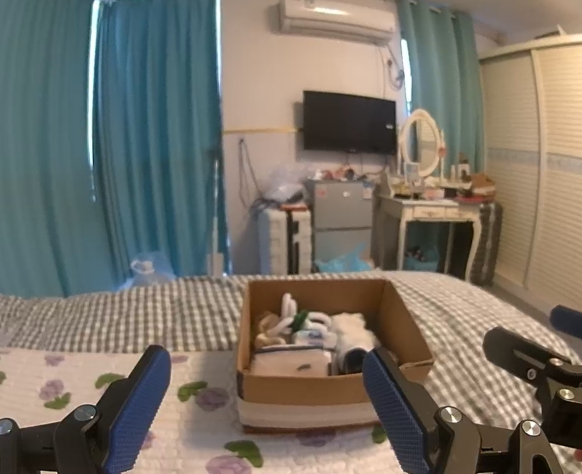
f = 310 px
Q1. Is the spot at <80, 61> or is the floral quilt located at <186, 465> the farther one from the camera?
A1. The spot at <80, 61> is farther.

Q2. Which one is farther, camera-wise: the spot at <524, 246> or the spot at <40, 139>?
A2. That's the spot at <524, 246>.

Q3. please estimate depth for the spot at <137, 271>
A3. It's about 1458 mm away.

